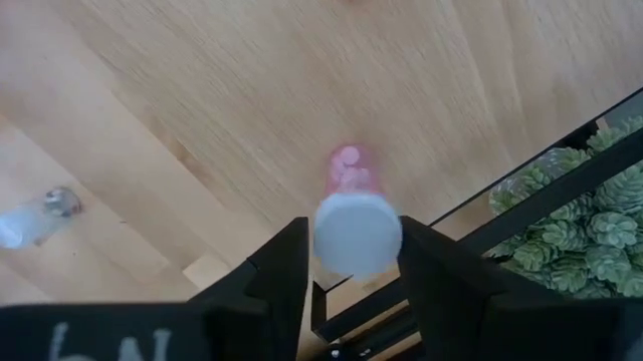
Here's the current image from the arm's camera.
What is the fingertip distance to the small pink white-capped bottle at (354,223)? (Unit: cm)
1.6cm

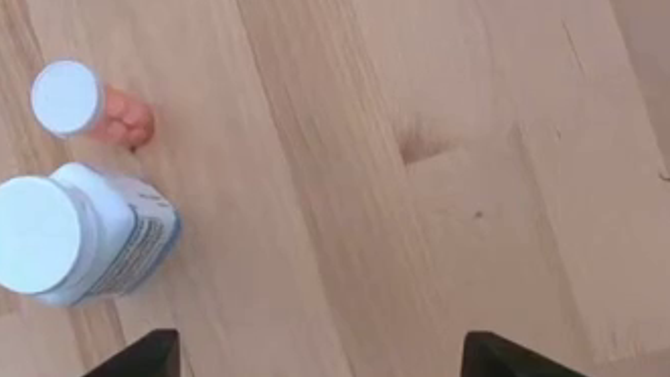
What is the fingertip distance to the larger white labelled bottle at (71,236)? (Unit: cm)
12.9cm

